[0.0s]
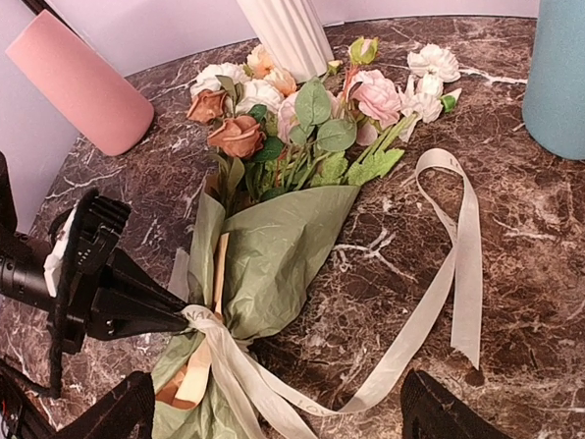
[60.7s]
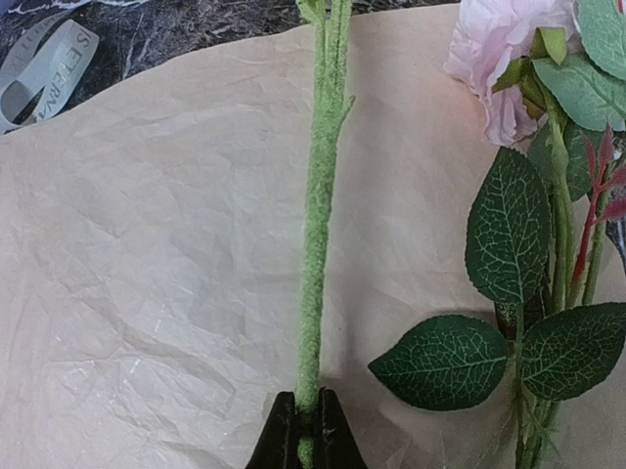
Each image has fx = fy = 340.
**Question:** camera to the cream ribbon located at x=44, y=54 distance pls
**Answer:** 0.151 meters.

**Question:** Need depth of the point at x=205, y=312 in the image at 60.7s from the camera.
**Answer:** 0.113 meters.

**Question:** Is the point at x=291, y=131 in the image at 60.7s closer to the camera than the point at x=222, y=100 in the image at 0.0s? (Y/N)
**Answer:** Y.

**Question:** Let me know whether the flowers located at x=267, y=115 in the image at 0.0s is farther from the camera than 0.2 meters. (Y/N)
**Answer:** Y.

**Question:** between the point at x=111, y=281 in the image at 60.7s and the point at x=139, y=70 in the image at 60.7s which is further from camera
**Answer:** The point at x=139, y=70 in the image at 60.7s.

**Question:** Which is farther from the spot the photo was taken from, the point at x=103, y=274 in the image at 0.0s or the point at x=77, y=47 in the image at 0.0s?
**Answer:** The point at x=77, y=47 in the image at 0.0s.

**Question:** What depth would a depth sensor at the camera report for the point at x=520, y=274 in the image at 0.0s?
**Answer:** 0.228 meters.

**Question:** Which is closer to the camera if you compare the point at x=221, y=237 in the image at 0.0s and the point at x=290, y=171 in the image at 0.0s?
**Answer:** The point at x=221, y=237 in the image at 0.0s.

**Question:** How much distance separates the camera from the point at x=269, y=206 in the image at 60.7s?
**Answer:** 0.120 meters.

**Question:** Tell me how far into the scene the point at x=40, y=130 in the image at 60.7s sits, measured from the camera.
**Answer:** 0.144 meters.

